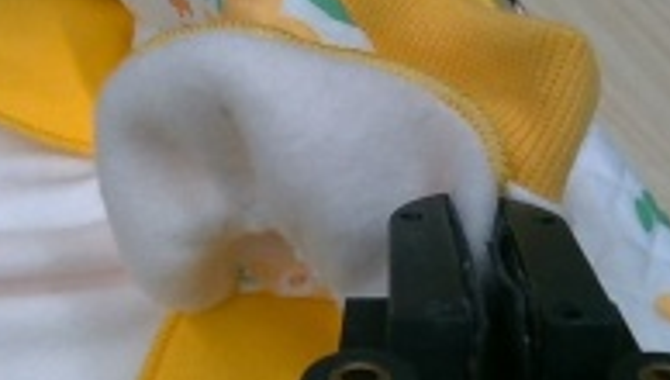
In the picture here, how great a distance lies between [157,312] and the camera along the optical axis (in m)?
0.166

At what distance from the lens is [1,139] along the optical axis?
0.188m

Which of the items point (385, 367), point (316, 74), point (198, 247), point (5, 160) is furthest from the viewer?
point (5, 160)

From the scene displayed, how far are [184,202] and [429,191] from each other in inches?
1.39

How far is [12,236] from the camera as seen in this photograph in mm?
175

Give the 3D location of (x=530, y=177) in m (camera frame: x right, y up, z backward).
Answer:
(0.026, 0.002, -0.099)

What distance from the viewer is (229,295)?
163 millimetres

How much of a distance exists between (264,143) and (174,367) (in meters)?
0.081

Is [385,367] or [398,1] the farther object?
[398,1]

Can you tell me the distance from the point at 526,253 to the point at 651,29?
0.154m

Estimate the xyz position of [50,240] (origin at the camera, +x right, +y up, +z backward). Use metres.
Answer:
(-0.063, -0.011, -0.175)

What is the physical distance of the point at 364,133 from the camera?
0.313 feet

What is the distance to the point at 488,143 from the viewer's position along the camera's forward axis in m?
0.095

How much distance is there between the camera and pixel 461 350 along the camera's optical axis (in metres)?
0.073

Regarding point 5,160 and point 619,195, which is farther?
point 5,160

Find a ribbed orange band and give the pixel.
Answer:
(454, 32)

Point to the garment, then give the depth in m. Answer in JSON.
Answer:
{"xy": [302, 146], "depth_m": 0.095}

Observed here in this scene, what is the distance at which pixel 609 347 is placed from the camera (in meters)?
0.070
